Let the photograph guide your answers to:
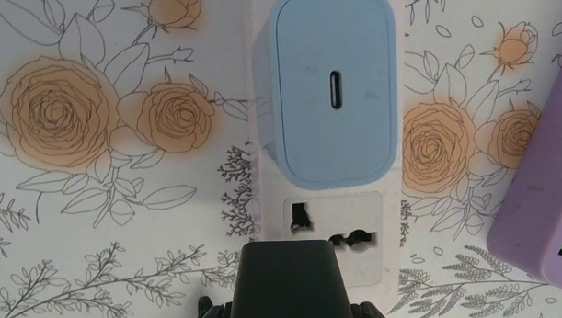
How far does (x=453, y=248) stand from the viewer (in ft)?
0.582

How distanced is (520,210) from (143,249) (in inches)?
6.22

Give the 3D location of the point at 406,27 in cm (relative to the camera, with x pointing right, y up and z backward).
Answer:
(5.0, 5.2, -16.0)

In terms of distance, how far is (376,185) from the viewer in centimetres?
13.5

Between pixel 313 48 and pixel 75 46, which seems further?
pixel 75 46

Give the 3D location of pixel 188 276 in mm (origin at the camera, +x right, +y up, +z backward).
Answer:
(-38, -48, -159)

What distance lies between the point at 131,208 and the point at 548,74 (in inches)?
7.25

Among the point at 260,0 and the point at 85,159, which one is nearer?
the point at 260,0

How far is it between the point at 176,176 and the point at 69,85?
1.93 inches

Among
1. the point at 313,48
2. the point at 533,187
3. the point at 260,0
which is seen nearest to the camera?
the point at 313,48

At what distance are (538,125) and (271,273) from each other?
5.84 inches

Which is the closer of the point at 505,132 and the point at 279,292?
the point at 279,292

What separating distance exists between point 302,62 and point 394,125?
25mm

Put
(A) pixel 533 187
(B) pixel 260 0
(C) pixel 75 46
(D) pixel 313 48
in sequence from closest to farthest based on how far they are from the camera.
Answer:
(D) pixel 313 48 < (B) pixel 260 0 < (C) pixel 75 46 < (A) pixel 533 187

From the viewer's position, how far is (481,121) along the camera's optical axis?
171mm

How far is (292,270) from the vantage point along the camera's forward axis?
9.2cm

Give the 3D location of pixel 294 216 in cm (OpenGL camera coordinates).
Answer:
(0.5, -1.9, -13.2)

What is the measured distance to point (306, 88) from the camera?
8.5 cm

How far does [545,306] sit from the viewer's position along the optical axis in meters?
0.190

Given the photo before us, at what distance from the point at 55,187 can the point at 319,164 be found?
110 millimetres

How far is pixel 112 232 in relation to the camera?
15.2 centimetres

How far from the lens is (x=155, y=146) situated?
0.151 meters

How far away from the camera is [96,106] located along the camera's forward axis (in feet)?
0.478
